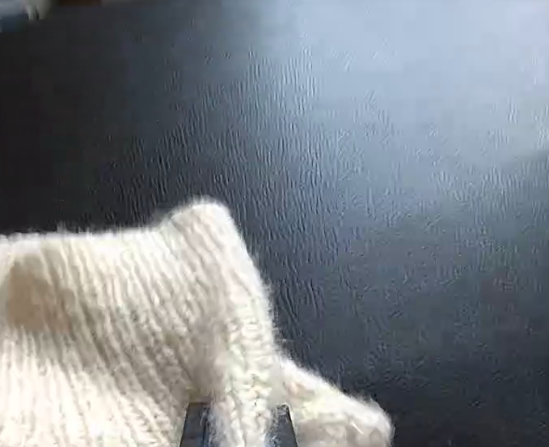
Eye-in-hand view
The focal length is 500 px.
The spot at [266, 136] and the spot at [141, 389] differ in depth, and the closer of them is the spot at [141, 389].
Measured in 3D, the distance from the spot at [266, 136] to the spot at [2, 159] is 0.13 meters.
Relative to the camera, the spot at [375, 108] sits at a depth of 0.22 meters.
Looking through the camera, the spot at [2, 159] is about 0.22 meters away.
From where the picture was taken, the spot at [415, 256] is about 0.17 meters away.
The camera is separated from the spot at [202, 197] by 0.19 meters.
